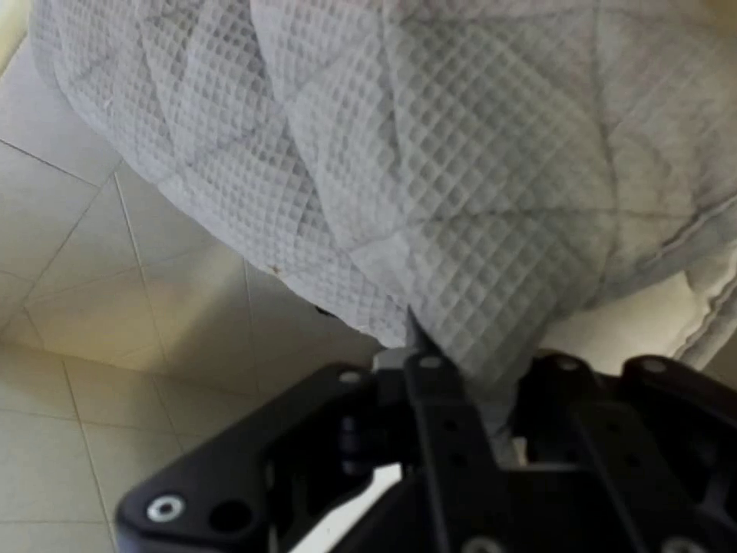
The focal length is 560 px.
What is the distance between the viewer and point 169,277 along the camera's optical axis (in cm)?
57.9

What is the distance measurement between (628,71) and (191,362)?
619 millimetres

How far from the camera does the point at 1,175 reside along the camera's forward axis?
438mm

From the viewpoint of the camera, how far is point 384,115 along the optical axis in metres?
0.126

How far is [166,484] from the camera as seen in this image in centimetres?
8.8

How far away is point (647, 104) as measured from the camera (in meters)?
0.127

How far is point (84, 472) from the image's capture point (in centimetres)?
45.9

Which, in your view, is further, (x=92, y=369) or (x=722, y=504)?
(x=92, y=369)

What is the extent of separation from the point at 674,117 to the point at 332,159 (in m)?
0.076

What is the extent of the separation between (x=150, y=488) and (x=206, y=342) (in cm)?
59.4

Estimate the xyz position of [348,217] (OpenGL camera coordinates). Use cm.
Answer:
(-0.5, 1.4, -13.7)

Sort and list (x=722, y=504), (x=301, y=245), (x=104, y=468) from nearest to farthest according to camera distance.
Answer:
(x=722, y=504) < (x=301, y=245) < (x=104, y=468)

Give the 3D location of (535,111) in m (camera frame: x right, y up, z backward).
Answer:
(0.036, 0.036, -0.125)

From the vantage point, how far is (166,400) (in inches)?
24.33

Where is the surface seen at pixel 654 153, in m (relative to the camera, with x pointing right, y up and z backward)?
(0.062, 0.027, -0.126)

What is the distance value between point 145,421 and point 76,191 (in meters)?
0.241

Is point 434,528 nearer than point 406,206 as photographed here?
Yes

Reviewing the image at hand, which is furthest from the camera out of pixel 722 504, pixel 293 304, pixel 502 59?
pixel 293 304

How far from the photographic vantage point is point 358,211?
0.134 meters

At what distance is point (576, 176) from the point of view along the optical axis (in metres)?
0.123

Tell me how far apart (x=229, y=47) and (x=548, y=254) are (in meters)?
0.096

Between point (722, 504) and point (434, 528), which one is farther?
point (722, 504)

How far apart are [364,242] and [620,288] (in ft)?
0.191
